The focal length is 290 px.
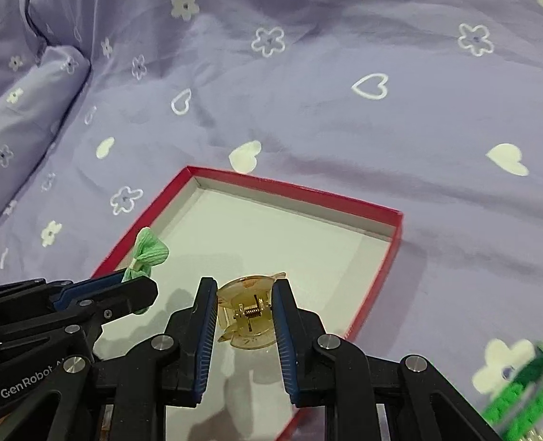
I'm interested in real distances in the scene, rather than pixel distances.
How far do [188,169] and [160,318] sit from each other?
0.149m

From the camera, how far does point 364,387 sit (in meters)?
0.060

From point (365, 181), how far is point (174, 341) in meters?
0.185

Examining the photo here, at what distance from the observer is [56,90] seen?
45.7 cm

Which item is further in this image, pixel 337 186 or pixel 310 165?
pixel 310 165

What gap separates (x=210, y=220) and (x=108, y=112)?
1.105ft

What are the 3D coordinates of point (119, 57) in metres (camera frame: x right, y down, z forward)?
(-0.272, -0.299, 0.426)

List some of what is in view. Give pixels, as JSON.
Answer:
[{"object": "green braided bracelet", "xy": [522, 389]}]

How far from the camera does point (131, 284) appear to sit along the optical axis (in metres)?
0.155

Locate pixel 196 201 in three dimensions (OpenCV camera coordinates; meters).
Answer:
(-0.074, -0.018, 0.281)

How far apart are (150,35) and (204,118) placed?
0.652 ft

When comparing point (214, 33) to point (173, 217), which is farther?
point (214, 33)

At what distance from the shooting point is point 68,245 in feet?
0.965

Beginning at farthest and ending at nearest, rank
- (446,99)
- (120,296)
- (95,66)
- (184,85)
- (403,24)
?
(95,66)
(184,85)
(403,24)
(446,99)
(120,296)

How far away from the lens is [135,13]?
0.349 meters

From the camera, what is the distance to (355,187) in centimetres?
22.0

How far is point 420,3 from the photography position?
22.7cm

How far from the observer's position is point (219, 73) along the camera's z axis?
32.9 centimetres
